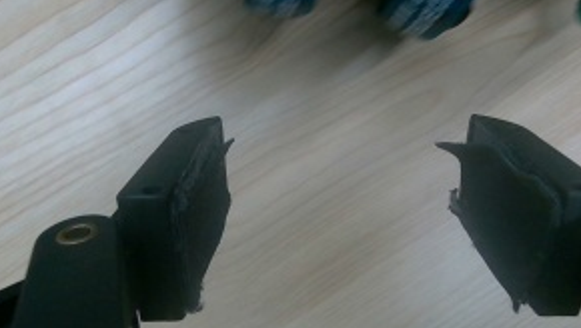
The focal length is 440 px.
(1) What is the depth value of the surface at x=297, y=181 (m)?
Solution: 0.173 meters.
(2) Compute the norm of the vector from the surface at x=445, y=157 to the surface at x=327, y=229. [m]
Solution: 0.055 meters.
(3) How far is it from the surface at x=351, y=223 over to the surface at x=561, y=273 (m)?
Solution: 0.098 meters.
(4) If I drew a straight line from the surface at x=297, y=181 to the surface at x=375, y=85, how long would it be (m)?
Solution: 0.050 meters.
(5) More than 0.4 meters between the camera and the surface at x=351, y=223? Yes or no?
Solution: No.
